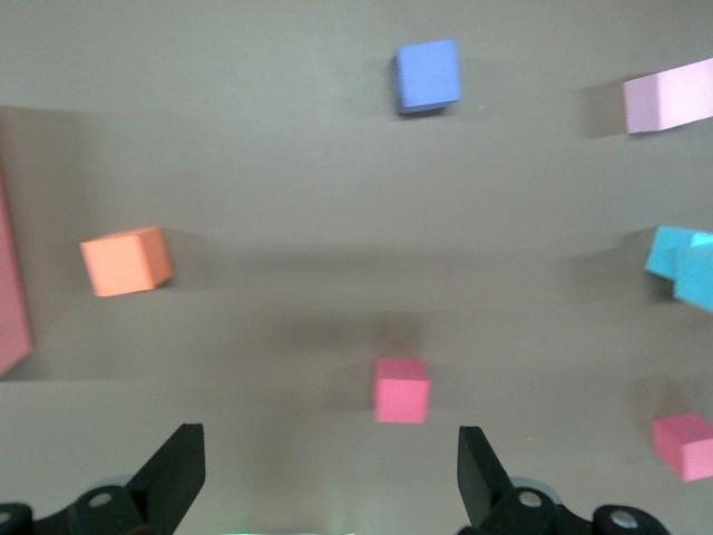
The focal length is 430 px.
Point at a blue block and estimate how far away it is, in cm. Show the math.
Pixel: (427, 66)
Edges: (396, 80), (458, 72)
Span in the image = sqrt((458 - 396)**2 + (80 - 72)**2) = 63 px
Real span ~ 6.3 cm
Distance from the camera = focal length * real span / span in the image = 430 * 6.3 / 63 = 43.0 cm
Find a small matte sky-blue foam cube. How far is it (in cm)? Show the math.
Pixel: (694, 261)
Edges: (693, 247), (693, 304)
Span in the image = 304 - 247 = 57 px
Real span ~ 6.5 cm
Distance from the camera = focal length * real span / span in the image = 430 * 6.5 / 57 = 49.0 cm
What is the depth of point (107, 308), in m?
0.55
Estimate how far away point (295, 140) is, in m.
0.51
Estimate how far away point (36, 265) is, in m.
0.53
